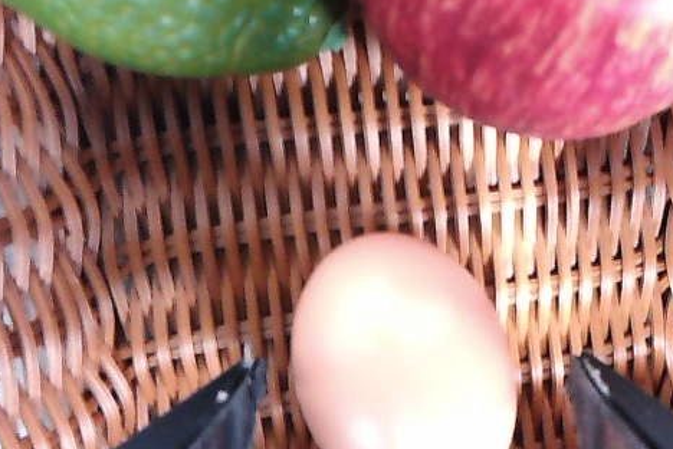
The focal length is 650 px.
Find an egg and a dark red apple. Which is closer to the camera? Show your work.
Egg: at (406, 373), depth ≈ 11.4 cm
Dark red apple: at (555, 3), depth ≈ 7.5 cm
Depths: 7.5 < 11.4
Answer: dark red apple
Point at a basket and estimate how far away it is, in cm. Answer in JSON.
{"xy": [140, 222], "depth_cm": 14.6}
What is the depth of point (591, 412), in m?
0.12
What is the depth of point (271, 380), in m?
0.16
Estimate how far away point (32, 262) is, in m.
0.13
